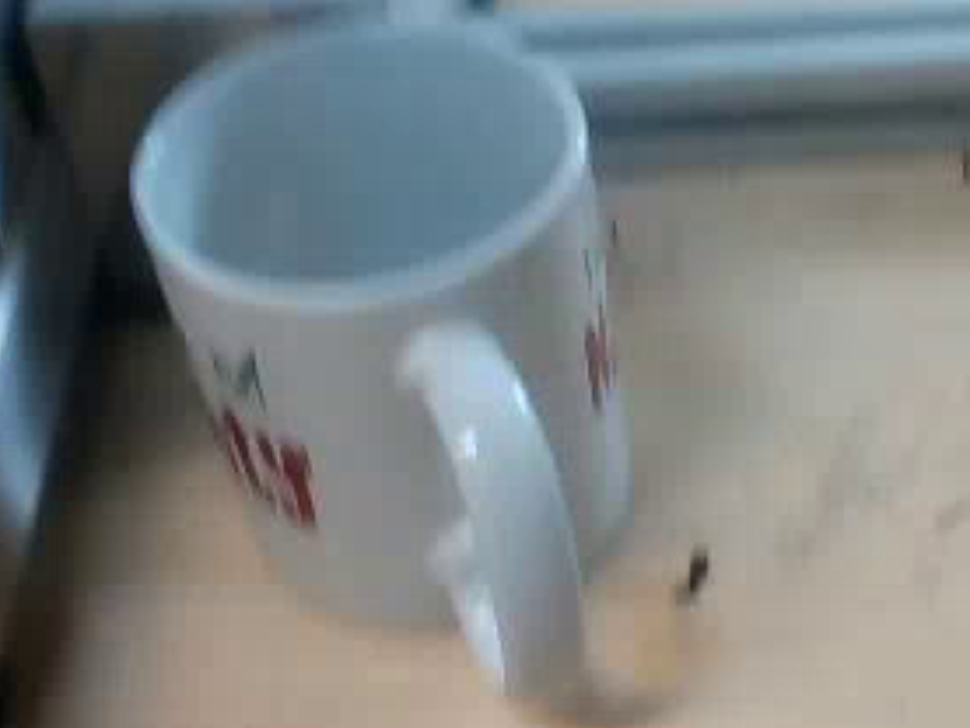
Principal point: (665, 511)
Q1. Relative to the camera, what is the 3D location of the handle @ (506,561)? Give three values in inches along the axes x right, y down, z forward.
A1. (-1.1, 0.3, 14.1)

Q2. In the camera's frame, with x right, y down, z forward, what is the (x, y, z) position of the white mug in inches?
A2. (-2.3, -2.4, 16.7)

